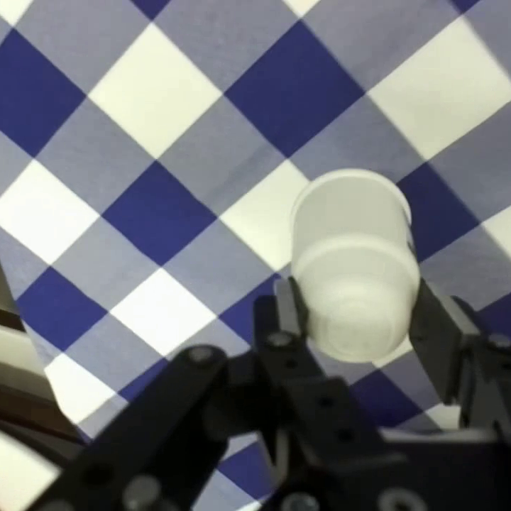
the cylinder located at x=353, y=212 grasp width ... 1.5 inches
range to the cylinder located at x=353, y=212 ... 6.6 inches
